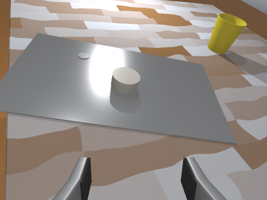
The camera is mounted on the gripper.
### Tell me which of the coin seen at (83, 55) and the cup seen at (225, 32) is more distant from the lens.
The cup

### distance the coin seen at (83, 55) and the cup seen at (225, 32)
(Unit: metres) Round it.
0.41 m

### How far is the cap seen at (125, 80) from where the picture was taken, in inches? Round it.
16 in

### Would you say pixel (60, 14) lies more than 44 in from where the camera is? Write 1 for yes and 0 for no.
0

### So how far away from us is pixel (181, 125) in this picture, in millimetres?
386 mm

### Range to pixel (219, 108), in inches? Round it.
18 in

